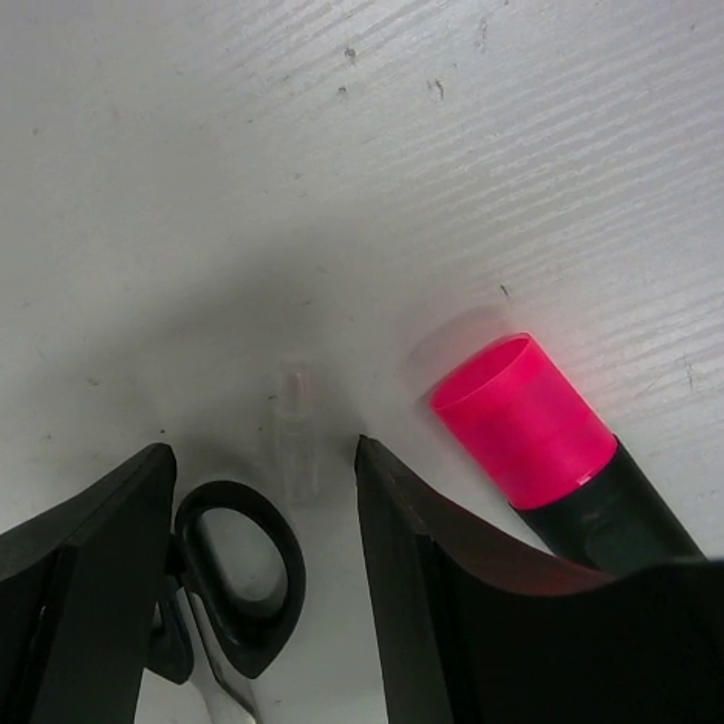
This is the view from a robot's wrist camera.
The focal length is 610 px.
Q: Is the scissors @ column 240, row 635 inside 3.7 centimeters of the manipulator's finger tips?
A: No
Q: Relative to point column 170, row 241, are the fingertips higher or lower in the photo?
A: Lower
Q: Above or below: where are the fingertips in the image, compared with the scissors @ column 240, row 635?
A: Above
